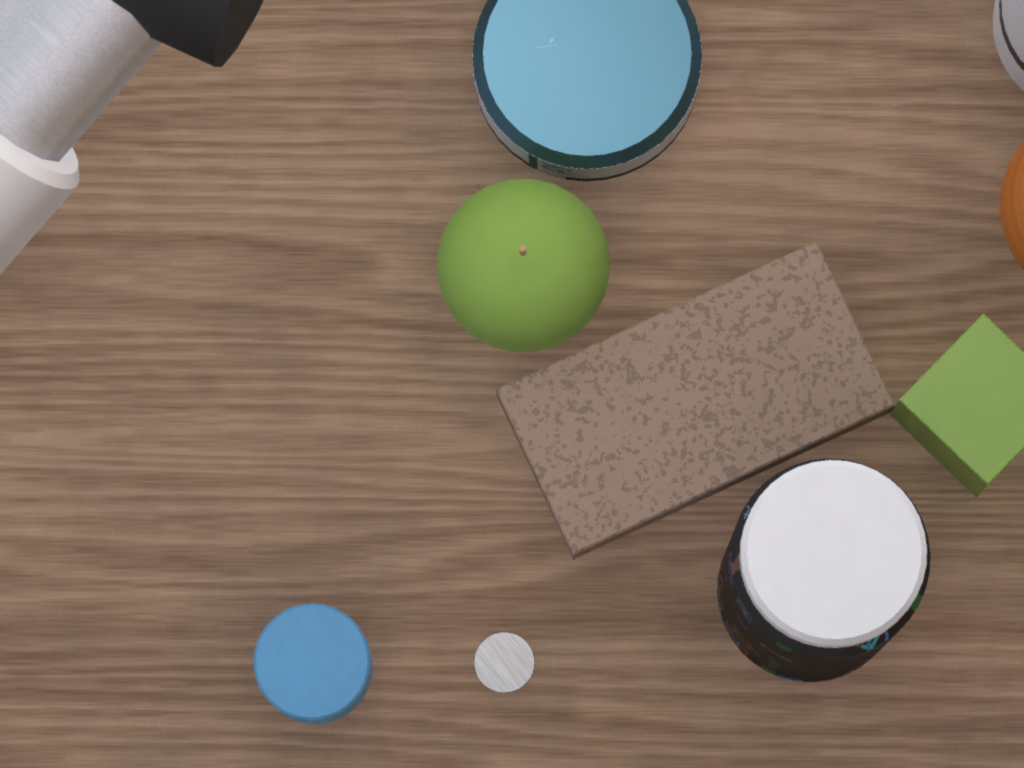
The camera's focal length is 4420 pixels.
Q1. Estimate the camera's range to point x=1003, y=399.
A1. Somewhere near 5.3 ft.

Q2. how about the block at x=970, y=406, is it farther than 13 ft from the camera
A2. No

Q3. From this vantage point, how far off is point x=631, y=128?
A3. 5.3 ft or so.

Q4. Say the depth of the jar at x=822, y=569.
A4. Roughly 4.9 ft.

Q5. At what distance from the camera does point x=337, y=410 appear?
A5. 5.4 ft, roughly.

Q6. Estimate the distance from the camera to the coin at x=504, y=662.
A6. The camera is 5.4 ft from the coin at x=504, y=662.

